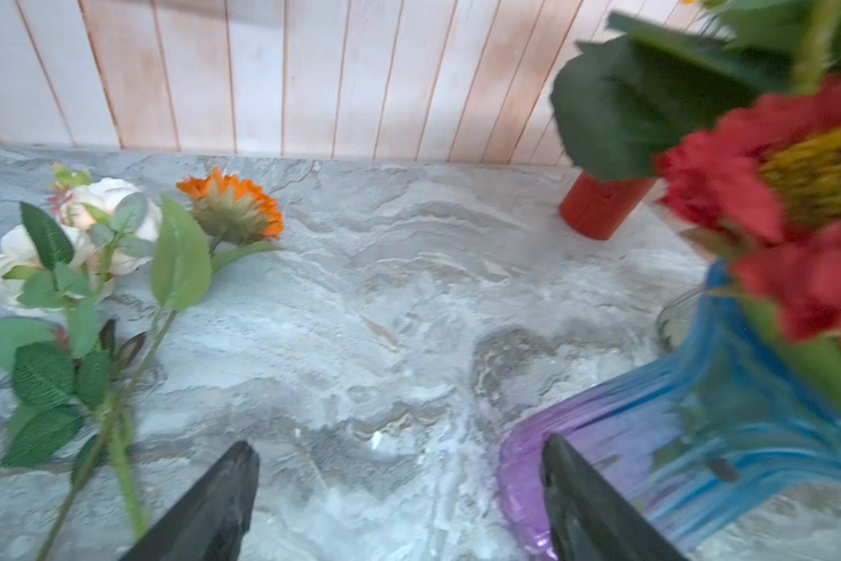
1. If the aim is to nudge the red flower seen at (x=717, y=194) so it ends up further from the broad leaf seen at (x=44, y=369), should the gripper contact the red flower seen at (x=717, y=194) on its left or right side from the camera's perspective? Format: JSON
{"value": "left"}
2. Suppose a coordinate system puts the red flower seen at (x=717, y=194) at a higher x than the broad leaf seen at (x=44, y=369). Toward which image side, right or left, does x increase? Format: JSON
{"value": "right"}
